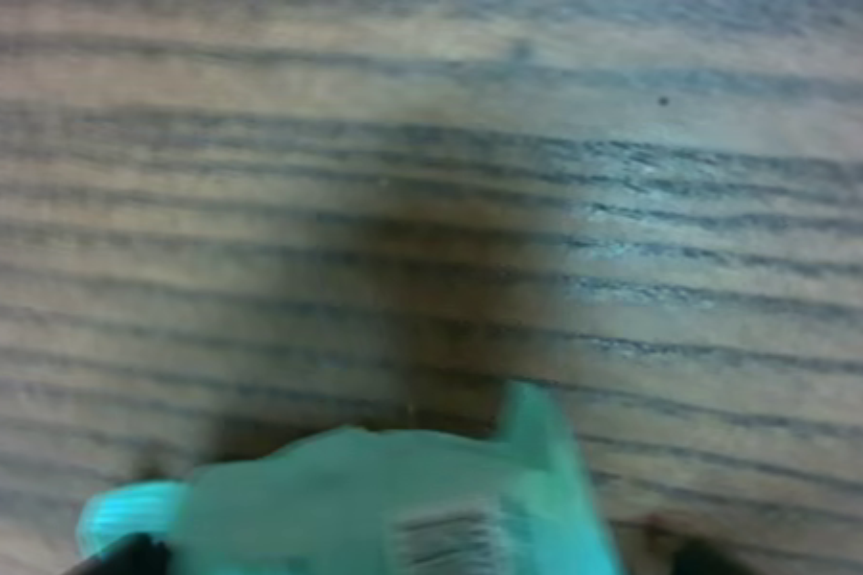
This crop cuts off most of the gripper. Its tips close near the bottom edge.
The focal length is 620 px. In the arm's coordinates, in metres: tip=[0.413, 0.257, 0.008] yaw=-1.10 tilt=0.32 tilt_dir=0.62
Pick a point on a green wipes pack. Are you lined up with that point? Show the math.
Green wipes pack: pixel (394, 564)
Where the gripper would land: (432, 570)
Gap right in the image ≈ -0.005 m
Gap up in the image ≈ 0.006 m
Image right, in the arm's axes = (cos(yaw), sin(yaw)) = (cos(-1.10), sin(-1.10)) = (0.454, -0.891)
Image up, in the arm's axes = (-sin(yaw), cos(yaw)) = (0.891, 0.454)
Move = gap right * image right + gap up * image up = -0.005 * (0.454, -0.891) + 0.006 * (0.891, 0.454) = (0.003, 0.007) m
Target = tip + move = (0.413, 0.257) + (0.003, 0.007) = (0.416, 0.264) m
Length of the move = sqrt(0.003^2 + 0.007^2) = 0.008 m
Lined up (within 0.02 m)? 0.008 < 0.02, so yes
